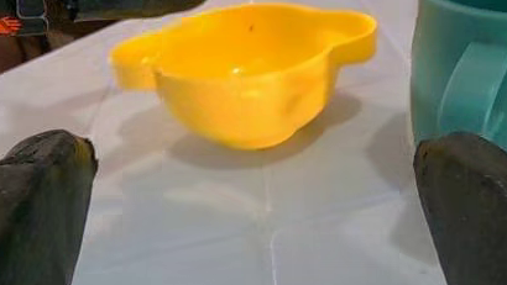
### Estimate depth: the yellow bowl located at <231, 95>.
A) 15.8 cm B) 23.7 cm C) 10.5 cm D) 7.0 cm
B)

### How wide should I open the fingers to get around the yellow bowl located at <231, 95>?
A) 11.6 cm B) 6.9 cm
A)

